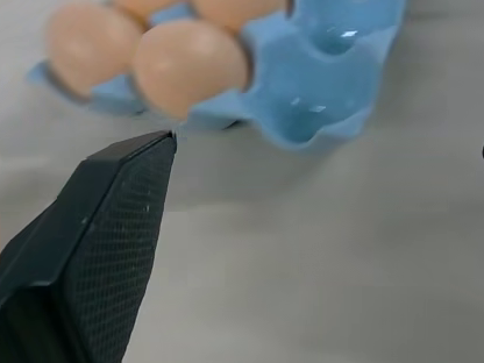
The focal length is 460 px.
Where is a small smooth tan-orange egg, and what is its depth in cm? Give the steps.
Pixel: (189, 61)
Opposite edges: (139, 88), (236, 39)
Size in pixels = √((236 − 139)² + (88 − 39)²) = 109 px
Real size ≈ 4.0 cm
Distance = focal length × real size ÷ size in pixels = 460 × 4.0 ÷ 109 = 16.9 cm
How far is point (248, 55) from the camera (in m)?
0.18
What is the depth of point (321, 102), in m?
0.18
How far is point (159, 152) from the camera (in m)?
0.10
